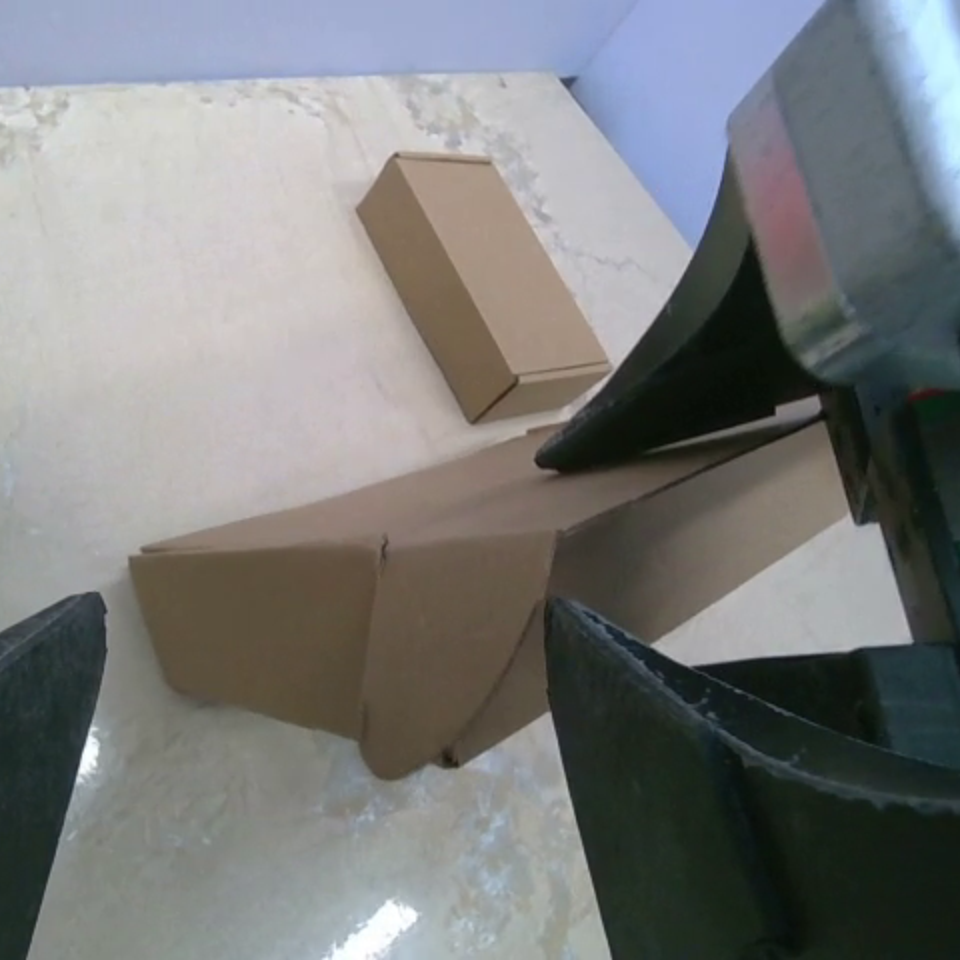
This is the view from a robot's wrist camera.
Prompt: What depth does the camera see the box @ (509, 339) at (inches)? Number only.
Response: 18.6

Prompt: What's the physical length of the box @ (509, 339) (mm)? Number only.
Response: 191

